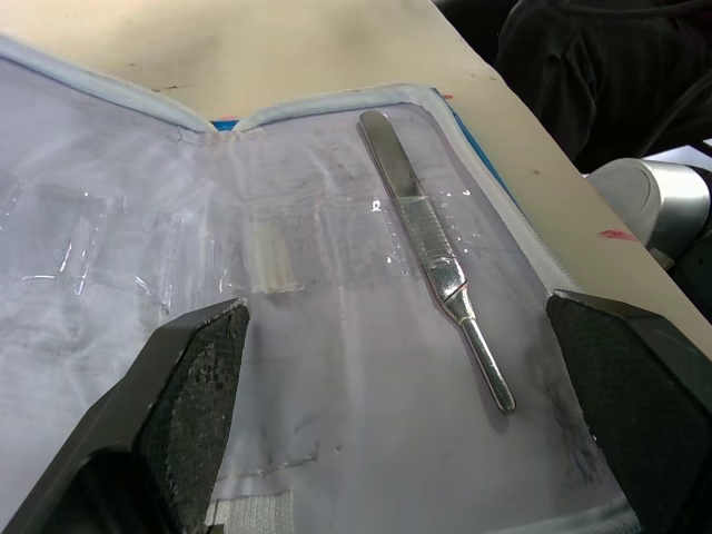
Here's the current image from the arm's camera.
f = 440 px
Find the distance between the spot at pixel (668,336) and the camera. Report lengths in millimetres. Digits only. 70
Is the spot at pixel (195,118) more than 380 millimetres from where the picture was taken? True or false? False
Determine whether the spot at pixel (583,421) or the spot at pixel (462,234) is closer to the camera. spot at pixel (583,421)
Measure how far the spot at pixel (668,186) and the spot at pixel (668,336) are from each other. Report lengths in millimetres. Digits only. 288
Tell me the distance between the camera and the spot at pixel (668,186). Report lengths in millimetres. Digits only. 297
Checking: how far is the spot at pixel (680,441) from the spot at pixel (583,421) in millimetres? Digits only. 29
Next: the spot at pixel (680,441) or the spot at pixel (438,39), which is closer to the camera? spot at pixel (680,441)
